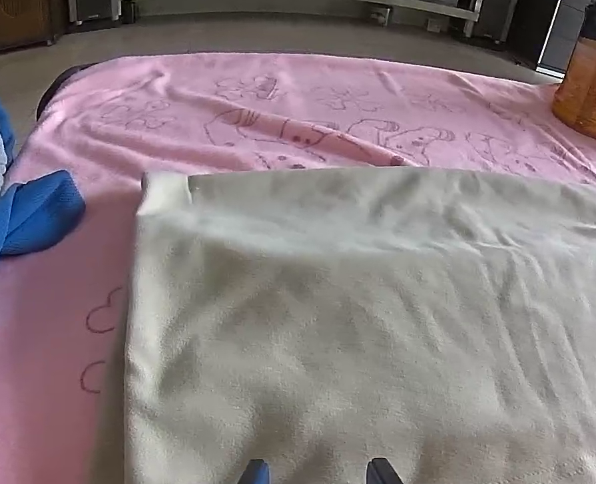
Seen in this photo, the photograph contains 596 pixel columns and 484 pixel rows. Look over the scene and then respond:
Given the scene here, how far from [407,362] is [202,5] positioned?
7.857 feet

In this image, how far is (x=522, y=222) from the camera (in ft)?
1.044

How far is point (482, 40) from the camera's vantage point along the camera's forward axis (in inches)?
92.12

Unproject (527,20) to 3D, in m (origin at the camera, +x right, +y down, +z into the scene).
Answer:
(1.118, -1.194, 2.158)

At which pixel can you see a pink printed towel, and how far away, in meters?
(333,104), 0.463 meters

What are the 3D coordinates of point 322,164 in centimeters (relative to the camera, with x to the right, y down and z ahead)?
(1.8, -5.8, 36.5)

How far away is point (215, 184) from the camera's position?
0.316 m

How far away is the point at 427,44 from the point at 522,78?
46.6cm

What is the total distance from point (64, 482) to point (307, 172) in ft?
0.775

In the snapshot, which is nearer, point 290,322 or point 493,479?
point 493,479

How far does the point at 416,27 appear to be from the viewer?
7.821ft

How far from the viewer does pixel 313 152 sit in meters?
0.382

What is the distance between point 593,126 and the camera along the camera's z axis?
522mm

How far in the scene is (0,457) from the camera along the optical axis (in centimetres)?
16.8

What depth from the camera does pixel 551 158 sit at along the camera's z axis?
17.61 inches

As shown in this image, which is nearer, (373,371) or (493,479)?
(493,479)

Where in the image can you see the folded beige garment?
(387, 337)

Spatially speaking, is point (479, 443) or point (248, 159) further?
point (248, 159)

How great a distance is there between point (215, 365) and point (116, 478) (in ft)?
0.202
